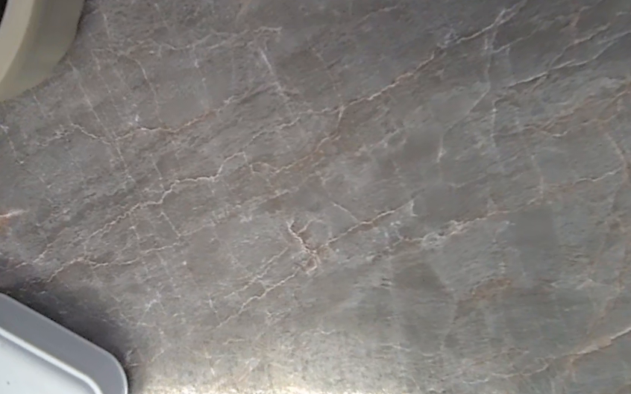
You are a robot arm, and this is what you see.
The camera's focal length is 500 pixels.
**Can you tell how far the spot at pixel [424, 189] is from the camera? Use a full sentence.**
The distance from the camera to the spot at pixel [424, 189] is 20.5 cm.

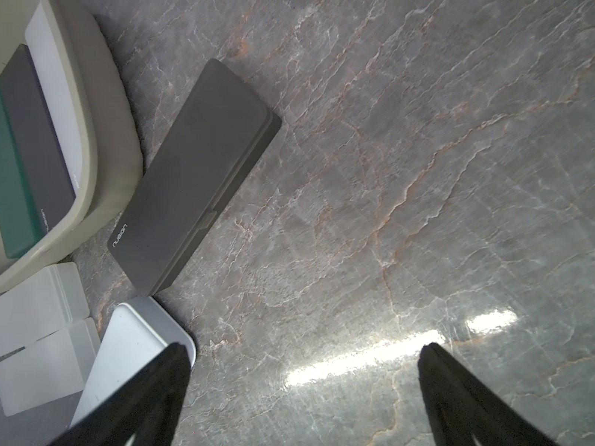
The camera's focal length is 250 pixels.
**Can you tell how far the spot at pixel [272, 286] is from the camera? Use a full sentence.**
The distance from the camera to the spot at pixel [272, 286] is 21.1 cm.

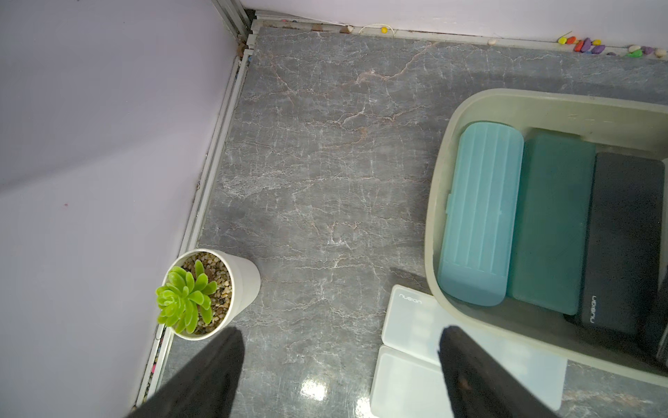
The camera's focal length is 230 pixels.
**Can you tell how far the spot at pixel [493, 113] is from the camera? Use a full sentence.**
The distance from the camera to the spot at pixel [493, 113] is 30.2 cm.

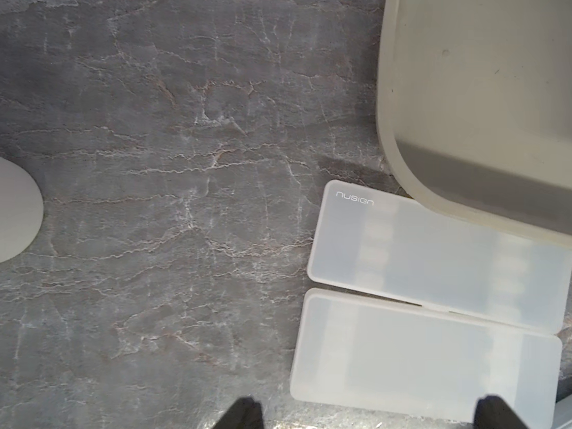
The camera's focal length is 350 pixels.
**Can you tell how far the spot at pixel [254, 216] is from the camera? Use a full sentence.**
The distance from the camera to the spot at pixel [254, 216] is 26.9 cm.

